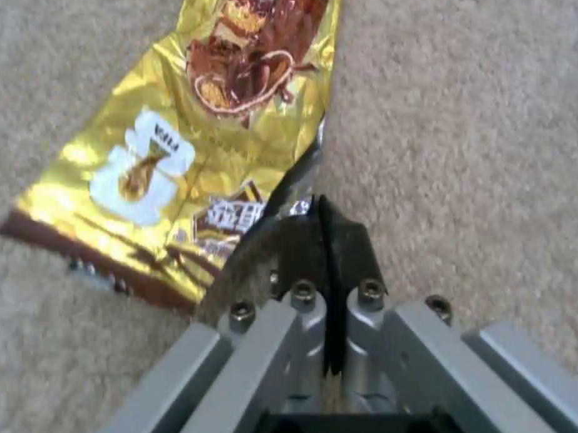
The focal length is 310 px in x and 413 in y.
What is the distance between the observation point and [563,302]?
119mm

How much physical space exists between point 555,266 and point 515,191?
0.03 metres

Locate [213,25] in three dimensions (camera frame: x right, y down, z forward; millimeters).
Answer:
(-35, -66, 141)

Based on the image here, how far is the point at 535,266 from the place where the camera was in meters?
0.12

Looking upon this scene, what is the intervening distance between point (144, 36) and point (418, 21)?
0.14 m

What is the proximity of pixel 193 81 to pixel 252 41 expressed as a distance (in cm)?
3.2

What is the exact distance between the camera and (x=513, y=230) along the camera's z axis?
129mm

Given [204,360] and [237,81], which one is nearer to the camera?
[204,360]

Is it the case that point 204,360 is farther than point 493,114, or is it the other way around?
point 493,114

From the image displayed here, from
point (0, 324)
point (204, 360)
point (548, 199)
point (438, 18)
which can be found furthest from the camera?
point (438, 18)

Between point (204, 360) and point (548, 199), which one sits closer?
point (204, 360)

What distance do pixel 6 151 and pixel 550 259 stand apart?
22.5 cm

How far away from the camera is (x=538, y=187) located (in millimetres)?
134

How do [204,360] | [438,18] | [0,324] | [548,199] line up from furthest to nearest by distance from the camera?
[438,18]
[548,199]
[0,324]
[204,360]

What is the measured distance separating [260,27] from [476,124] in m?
0.11

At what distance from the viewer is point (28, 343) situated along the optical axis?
109mm

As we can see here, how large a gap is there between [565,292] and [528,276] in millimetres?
14

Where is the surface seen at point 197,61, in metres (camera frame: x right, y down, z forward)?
(-0.040, -0.051, 0.133)

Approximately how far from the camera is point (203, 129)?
0.416 ft

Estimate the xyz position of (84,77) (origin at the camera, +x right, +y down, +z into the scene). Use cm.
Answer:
(-9.0, -4.6, 13.3)

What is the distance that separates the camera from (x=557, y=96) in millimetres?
148

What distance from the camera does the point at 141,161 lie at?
0.12 m

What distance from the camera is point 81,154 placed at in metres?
0.11
